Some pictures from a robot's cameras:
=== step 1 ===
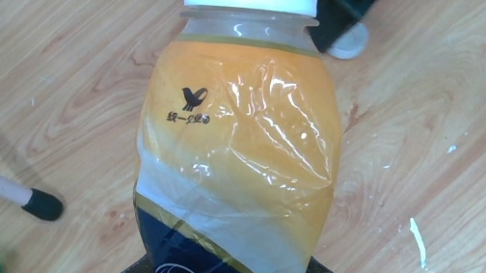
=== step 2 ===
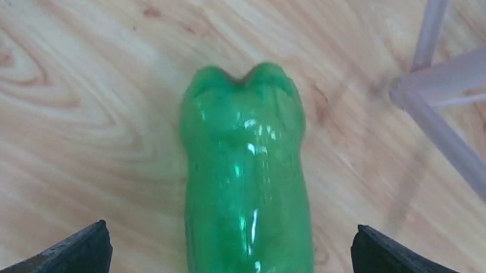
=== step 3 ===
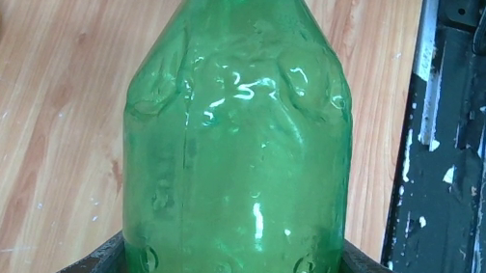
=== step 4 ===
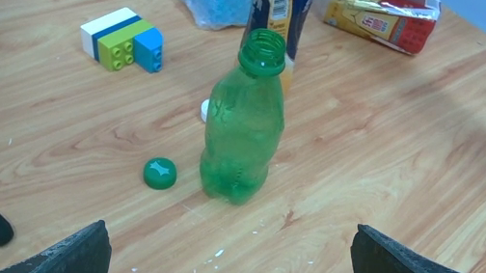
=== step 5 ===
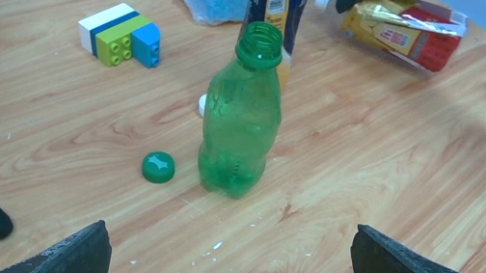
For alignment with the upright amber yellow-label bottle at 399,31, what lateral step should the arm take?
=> Right by 7.7 inches.
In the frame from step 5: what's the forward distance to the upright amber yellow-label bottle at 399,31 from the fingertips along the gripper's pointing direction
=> 14.7 inches.
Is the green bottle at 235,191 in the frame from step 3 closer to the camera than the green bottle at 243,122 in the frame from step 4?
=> Yep.
